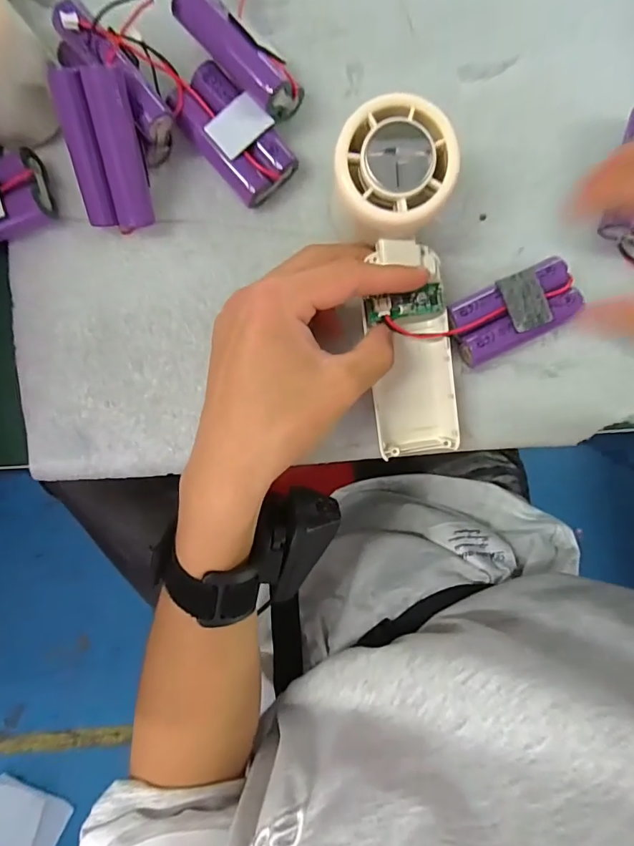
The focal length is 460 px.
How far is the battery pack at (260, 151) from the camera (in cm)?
24.2
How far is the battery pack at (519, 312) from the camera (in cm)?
24.7
